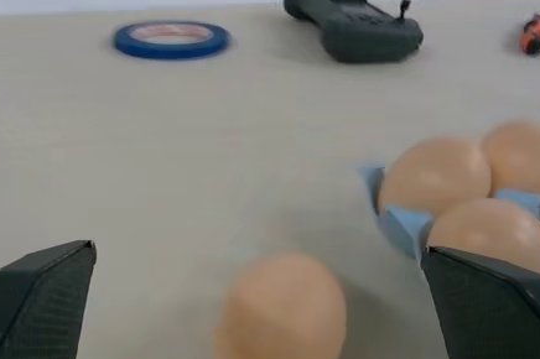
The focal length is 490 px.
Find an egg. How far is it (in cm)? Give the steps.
Position in the image: (442, 172)
Opposite edges: (377, 199), (483, 157)
Size in the image = √((483 − 377)² + (199 − 157)²) = 114 px
True size ≈ 4.2 cm
Distance = focal length × true size / size in the image = 490 × 4.2 / 114 = 18.1 cm
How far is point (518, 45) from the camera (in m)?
0.502
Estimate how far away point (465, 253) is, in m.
0.096
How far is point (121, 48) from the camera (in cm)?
46.3
